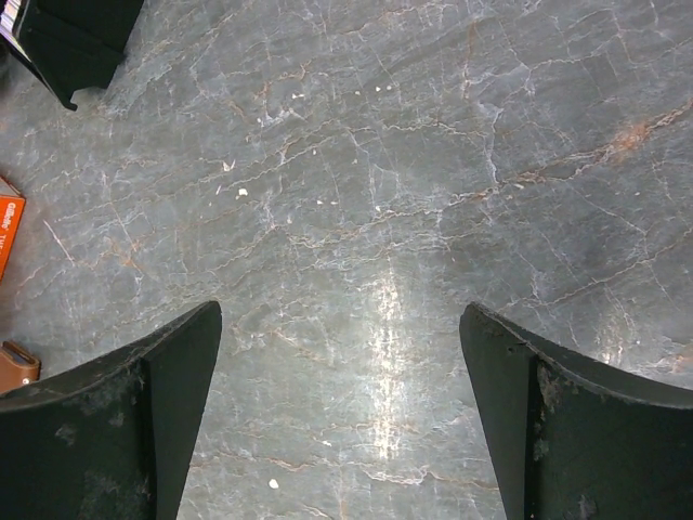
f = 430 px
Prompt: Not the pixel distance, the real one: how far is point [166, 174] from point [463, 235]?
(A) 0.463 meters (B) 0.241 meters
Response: (B) 0.241 meters

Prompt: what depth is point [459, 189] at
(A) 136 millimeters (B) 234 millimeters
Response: (B) 234 millimeters

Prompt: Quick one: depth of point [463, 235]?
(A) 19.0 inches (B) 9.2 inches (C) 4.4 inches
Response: (B) 9.2 inches

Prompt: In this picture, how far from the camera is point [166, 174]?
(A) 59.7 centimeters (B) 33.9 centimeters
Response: (B) 33.9 centimeters

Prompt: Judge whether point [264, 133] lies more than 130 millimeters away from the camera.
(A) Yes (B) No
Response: (A) Yes

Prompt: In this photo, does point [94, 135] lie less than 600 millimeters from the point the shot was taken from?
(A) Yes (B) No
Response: (A) Yes

